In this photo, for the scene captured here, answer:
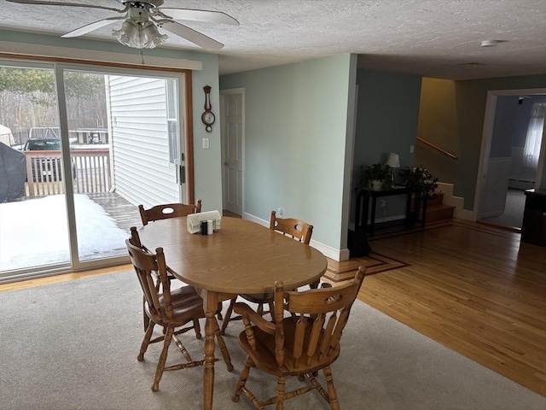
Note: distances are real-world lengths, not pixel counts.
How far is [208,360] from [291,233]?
3.61 feet

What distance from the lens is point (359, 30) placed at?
3.06 meters

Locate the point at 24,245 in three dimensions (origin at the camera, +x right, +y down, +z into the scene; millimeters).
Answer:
(-2494, 406, 4020)

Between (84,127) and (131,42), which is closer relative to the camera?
(131,42)

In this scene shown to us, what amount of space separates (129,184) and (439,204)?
5155 mm

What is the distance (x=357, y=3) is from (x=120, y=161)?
2907mm

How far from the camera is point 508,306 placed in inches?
138

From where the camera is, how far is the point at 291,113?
5102 millimetres

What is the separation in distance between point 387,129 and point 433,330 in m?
3.50

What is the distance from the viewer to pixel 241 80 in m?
6.09

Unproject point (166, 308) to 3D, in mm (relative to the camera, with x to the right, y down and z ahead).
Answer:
(-582, 568, 2197)

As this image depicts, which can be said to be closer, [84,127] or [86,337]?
[86,337]

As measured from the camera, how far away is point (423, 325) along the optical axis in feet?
10.3

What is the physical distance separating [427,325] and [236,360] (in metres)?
1.53

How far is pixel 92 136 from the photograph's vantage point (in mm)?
3979

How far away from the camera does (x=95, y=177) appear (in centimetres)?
410

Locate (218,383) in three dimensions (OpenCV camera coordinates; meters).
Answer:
(-0.32, 1.06, 2.38)

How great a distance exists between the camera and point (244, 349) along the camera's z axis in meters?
1.97

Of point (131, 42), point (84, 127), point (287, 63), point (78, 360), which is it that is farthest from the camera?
point (287, 63)

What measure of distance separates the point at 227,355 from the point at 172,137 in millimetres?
2690

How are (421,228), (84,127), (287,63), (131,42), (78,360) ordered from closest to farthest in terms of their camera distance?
(131,42) < (78,360) < (84,127) < (287,63) < (421,228)

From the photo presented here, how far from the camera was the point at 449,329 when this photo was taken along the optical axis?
3.08 m

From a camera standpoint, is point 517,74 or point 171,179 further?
point 517,74
